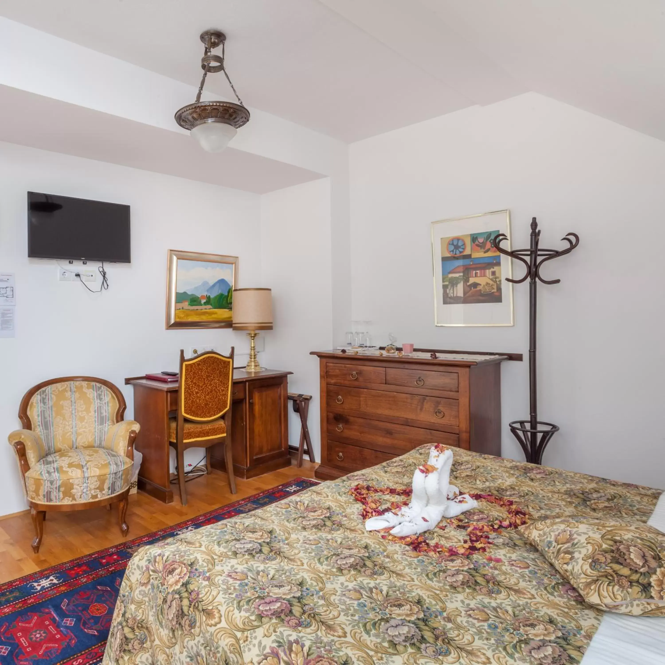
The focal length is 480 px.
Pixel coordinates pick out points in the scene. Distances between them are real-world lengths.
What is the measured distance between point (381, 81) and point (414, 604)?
3135 mm

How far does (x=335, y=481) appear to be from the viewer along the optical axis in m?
2.02

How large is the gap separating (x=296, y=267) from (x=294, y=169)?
0.92 m

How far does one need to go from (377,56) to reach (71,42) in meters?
1.76

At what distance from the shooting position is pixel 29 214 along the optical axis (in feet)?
10.8

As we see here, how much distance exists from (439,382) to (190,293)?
233 centimetres

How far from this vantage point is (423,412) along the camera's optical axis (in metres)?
3.29

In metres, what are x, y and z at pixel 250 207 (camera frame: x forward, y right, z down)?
(4.76, -0.81, -1.24)

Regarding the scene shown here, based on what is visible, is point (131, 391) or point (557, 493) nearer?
point (557, 493)

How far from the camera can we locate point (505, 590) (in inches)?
47.4

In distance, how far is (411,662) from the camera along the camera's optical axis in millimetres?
945

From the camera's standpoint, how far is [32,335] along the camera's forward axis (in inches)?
133

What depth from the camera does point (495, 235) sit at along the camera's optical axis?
137 inches

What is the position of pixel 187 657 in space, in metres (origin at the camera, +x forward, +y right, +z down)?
(1.18, -0.36, 0.79)

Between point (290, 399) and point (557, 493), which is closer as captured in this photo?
point (557, 493)

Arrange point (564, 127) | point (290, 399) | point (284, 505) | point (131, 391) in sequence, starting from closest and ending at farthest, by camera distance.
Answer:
point (284, 505) → point (564, 127) → point (131, 391) → point (290, 399)

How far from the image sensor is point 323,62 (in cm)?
298

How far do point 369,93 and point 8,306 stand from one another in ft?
9.50

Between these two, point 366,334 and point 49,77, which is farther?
point 366,334

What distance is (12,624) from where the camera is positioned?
6.81 ft

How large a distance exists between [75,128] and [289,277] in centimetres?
213

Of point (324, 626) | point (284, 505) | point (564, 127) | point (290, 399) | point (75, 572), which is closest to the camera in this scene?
point (324, 626)

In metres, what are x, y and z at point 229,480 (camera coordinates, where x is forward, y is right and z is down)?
(3.73, -0.80, 1.15)
